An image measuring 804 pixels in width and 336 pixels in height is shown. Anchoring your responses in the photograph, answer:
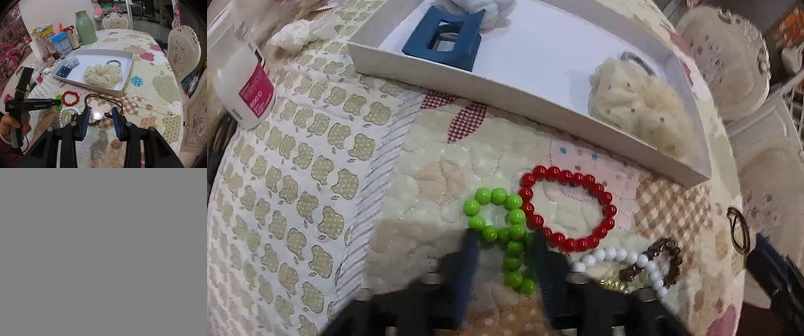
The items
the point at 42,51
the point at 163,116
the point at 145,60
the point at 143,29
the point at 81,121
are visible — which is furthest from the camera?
the point at 143,29

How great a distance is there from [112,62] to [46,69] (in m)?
0.372

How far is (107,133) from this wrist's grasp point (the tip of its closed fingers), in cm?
8.2

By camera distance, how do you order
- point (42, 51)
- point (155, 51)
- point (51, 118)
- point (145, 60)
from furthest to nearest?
point (42, 51), point (155, 51), point (145, 60), point (51, 118)

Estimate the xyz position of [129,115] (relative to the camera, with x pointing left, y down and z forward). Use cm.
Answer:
(-7.4, 6.9, 18.1)

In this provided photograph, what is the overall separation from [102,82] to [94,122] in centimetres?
10.8

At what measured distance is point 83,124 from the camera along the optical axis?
0.268 feet

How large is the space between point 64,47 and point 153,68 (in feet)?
1.590

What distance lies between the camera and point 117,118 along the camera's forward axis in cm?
9.0

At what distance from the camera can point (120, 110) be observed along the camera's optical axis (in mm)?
191

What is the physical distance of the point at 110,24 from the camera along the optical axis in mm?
1088

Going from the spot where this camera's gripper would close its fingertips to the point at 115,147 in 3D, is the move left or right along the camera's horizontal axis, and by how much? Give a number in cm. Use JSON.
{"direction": "right", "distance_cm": 3.4}

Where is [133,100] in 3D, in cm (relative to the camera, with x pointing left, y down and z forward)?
(-9.3, 3.4, 20.2)

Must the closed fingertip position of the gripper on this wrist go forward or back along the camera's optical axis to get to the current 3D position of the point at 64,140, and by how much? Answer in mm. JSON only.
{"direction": "back", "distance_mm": 76}

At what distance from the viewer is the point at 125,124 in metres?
0.076

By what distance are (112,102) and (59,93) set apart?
0.204 meters

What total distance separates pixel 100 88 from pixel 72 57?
9.65 inches

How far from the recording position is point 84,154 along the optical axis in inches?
5.51

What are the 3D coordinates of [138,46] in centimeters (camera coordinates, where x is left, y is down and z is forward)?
(-22.9, -24.9, 38.0)

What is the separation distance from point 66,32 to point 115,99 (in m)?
0.509

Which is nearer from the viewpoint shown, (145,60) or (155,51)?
(145,60)

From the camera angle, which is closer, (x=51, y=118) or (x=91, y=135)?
(x=91, y=135)

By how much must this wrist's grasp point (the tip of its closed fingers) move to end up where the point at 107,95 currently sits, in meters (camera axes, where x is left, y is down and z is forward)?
(-0.020, -0.016, 0.101)

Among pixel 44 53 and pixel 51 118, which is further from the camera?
pixel 44 53

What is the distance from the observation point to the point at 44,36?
352 mm

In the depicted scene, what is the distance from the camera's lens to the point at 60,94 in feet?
0.866

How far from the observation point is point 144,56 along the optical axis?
312 millimetres
